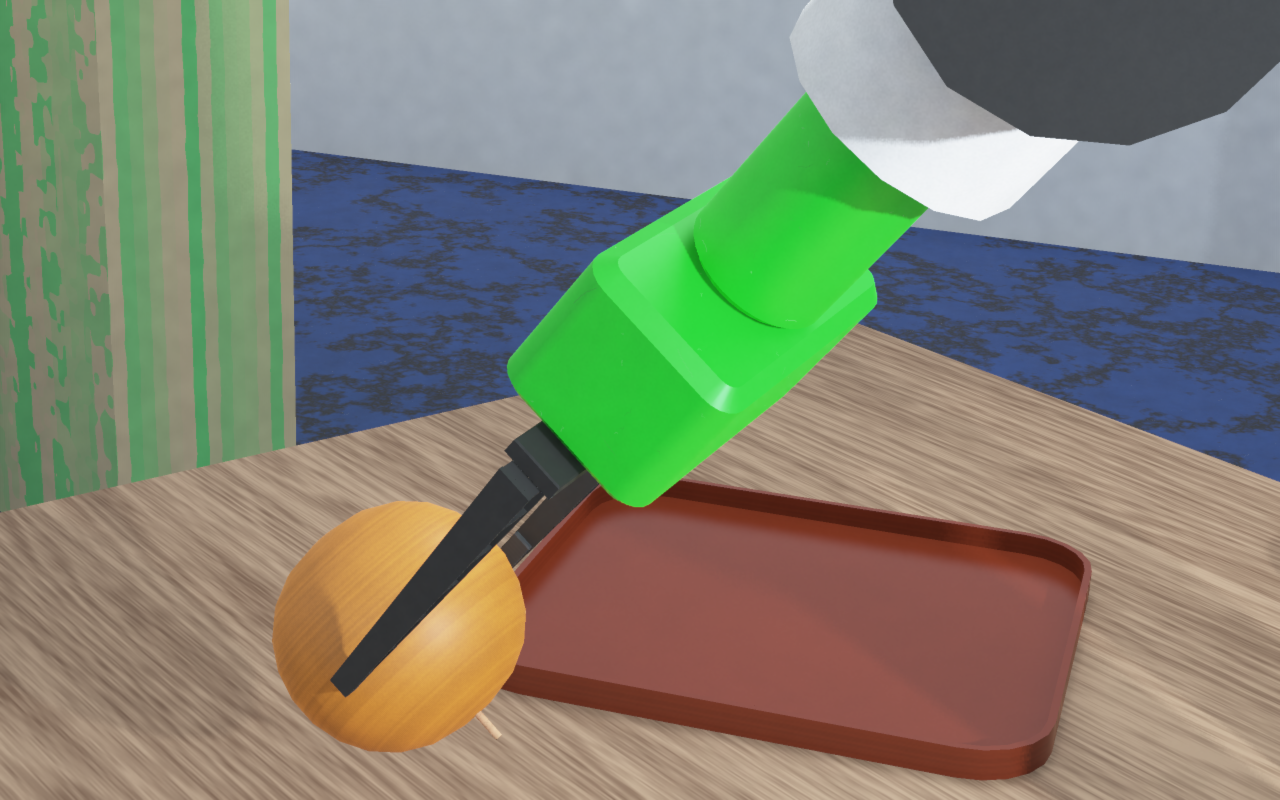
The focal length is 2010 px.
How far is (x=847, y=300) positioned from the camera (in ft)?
1.787

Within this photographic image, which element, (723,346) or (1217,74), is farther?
(723,346)

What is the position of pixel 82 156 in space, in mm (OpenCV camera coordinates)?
(-580, -253, 2093)

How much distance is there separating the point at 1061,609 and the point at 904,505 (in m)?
0.128

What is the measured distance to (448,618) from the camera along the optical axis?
24.06 inches

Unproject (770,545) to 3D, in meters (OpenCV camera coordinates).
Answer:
(0.060, 0.066, 0.919)

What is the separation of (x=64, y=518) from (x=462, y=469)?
19.2 cm

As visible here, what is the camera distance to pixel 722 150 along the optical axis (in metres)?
4.044

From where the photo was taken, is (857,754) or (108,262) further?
(108,262)

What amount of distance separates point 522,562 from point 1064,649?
0.231 metres

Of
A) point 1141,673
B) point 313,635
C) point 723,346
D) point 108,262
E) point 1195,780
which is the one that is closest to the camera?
point 723,346

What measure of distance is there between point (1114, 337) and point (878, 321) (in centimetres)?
39.2

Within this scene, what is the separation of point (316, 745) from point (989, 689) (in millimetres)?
264

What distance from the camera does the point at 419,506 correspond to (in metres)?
0.638

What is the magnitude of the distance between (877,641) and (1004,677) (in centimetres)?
5.5

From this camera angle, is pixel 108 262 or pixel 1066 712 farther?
pixel 108 262

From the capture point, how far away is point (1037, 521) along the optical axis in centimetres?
96.6

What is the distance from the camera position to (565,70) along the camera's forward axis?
13.442ft

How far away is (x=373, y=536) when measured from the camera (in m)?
0.620

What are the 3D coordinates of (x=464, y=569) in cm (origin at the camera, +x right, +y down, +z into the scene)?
(-4.7, 4.6, 54.3)

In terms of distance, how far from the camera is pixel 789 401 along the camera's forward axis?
3.640ft

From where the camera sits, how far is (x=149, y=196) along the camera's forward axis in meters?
2.103

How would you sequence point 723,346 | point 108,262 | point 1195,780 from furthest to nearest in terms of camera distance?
point 108,262 > point 1195,780 > point 723,346
